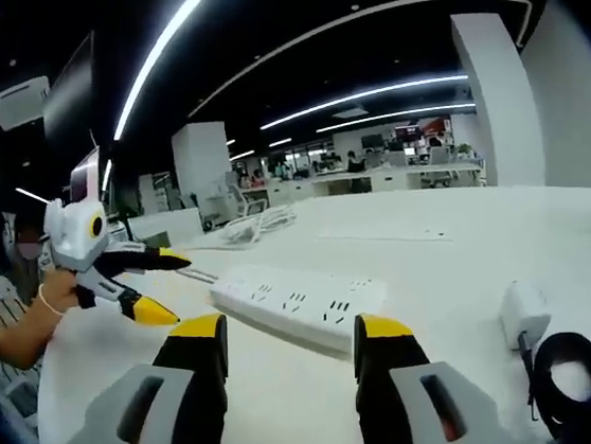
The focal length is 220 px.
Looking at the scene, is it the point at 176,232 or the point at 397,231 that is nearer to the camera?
the point at 397,231

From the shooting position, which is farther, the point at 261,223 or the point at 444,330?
the point at 261,223

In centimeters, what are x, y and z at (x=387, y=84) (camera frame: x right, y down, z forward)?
(189.0, -281.3, 367.2)

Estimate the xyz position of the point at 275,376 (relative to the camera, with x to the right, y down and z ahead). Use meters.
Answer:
(-0.015, 0.127, 0.151)

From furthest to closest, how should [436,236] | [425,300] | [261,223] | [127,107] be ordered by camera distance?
[127,107], [261,223], [436,236], [425,300]

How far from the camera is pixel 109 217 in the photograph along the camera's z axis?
46.53 inches

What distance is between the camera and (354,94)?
409.3 cm

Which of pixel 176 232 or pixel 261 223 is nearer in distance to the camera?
pixel 261 223

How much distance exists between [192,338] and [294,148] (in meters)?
5.35

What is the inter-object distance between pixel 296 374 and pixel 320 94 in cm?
513.2

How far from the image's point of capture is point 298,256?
1.356 feet

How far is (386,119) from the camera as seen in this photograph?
457.3 cm

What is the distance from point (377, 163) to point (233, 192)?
248.4 centimetres

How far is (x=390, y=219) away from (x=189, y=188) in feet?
15.38

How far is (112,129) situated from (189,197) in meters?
2.32

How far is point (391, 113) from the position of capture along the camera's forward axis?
4.49 meters

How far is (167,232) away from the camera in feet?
6.31

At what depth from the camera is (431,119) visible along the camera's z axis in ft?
13.72

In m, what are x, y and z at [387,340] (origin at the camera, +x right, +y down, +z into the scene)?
(0.039, 0.050, 0.079)

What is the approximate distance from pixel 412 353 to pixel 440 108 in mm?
5797

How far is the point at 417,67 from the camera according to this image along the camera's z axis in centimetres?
296.5

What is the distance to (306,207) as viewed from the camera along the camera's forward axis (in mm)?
963

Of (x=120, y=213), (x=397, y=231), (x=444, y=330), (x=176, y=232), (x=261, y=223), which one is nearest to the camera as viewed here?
(x=444, y=330)
